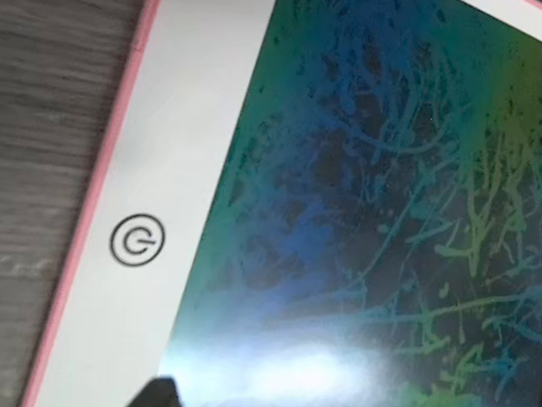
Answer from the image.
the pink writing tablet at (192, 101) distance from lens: 0.141 metres
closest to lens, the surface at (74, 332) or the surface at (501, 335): the surface at (74, 332)
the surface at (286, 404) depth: 0.179 metres
